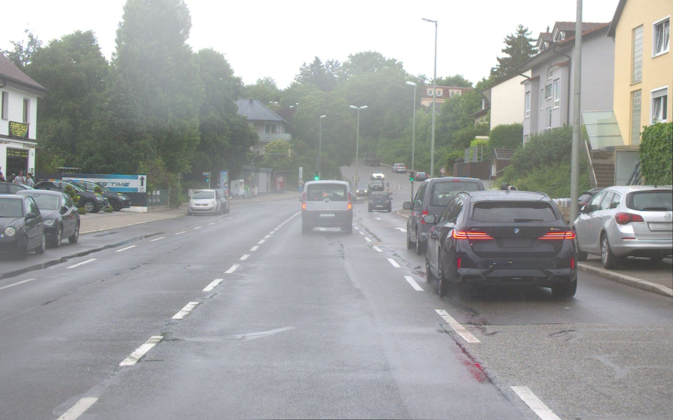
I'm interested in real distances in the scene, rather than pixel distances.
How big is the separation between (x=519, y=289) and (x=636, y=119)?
40397 mm

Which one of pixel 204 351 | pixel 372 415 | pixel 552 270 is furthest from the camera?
pixel 552 270

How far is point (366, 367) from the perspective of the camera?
1049cm

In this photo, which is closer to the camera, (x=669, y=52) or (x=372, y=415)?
(x=372, y=415)

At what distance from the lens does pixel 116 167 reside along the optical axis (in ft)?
238

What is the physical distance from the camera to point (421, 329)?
1352 centimetres

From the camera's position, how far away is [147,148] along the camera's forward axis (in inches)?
2907

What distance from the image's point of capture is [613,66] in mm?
66624

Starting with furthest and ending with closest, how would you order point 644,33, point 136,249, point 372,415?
point 644,33 > point 136,249 > point 372,415

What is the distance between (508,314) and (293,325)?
3.23m

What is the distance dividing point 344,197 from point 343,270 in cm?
1801

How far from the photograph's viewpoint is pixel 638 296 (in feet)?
56.8

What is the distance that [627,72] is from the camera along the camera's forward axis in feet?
183

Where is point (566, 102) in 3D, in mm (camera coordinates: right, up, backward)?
(13421, 5949, -69374)

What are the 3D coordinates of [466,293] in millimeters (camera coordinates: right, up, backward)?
(1739, -1147, -15794)

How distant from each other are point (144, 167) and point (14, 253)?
47.7m

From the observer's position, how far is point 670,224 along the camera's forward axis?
67.4ft

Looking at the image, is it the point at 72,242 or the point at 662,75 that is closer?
the point at 72,242

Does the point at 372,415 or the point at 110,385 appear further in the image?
the point at 110,385

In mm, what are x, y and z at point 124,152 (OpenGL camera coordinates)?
(-12727, 3231, -72865)

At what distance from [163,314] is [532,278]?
4.80m

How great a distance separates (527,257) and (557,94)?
60011 mm

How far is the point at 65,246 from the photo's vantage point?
31.4m
